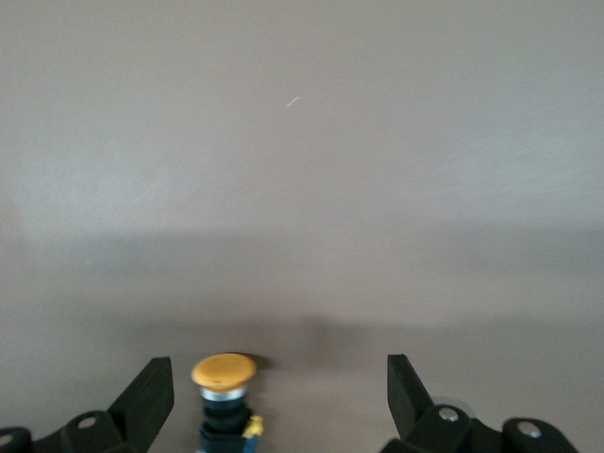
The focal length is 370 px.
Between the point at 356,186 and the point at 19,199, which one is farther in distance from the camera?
the point at 19,199

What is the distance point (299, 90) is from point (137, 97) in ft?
0.375

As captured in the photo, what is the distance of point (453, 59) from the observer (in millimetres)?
232

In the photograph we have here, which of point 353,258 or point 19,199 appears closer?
point 353,258

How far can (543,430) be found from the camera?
3.65 inches

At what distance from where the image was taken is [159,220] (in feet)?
0.839

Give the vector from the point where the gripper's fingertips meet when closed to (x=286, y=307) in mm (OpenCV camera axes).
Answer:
(-1, -6, 86)

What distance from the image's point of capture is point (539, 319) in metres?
0.233

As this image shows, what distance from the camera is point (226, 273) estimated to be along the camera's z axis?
0.829 feet

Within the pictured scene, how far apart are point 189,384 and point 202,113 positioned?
0.626 feet

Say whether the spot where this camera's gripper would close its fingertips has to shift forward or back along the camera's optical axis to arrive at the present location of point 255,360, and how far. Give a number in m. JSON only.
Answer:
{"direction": "forward", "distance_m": 0.090}

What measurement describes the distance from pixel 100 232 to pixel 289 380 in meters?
0.170

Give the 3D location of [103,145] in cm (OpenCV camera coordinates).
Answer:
(-14.3, -5.8, 25.8)

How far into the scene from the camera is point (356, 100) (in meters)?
0.239

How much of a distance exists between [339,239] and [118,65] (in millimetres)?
196

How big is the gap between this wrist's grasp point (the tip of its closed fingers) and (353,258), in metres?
0.099

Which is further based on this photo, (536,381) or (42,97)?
(42,97)

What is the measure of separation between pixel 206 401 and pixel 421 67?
25.5 cm

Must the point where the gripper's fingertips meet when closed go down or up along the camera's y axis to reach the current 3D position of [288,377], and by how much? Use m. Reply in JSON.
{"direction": "down", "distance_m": 0.044}

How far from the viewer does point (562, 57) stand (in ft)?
0.739

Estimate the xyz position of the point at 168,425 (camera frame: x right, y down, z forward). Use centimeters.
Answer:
(-9.8, 14.3, 26.2)

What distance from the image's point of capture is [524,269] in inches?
9.17

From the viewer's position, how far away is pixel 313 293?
0.247 meters

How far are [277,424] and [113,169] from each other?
0.214m

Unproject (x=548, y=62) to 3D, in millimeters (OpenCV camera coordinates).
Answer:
(153, -103, 226)
